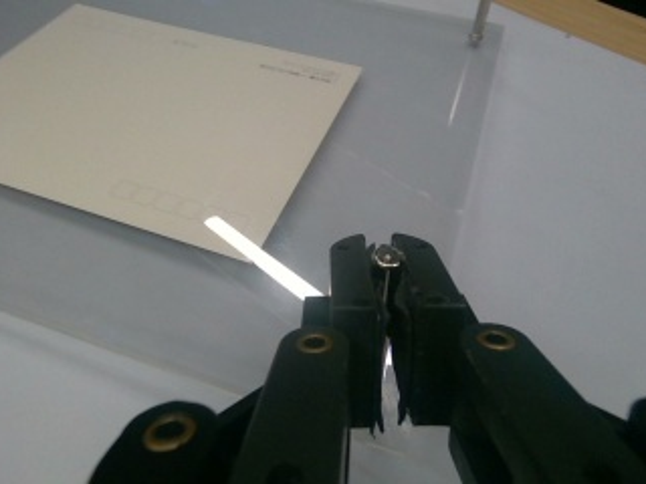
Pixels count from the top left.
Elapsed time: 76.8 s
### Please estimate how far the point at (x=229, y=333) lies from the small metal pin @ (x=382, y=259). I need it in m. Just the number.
0.087

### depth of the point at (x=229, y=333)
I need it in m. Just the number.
0.161

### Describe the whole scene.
A black gripper with brass-coloured rivets reaches in from the bottom of the view, with a small shiny metal piece at its fingertips. Beyond it, a cream envelope-like sheet lies on a clear, greyish panel over a pale surface. A metal post and a strip of light wood are visible at the top right.

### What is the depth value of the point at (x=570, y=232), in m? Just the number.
0.188

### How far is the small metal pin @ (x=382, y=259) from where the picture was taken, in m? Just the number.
0.094

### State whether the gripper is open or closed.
The gripper is nearly closed, with only a narrow gap between its fingers.

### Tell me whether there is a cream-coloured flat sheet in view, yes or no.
Yes, there is a cream-coloured flat sheet in view.

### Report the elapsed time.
76.8 s

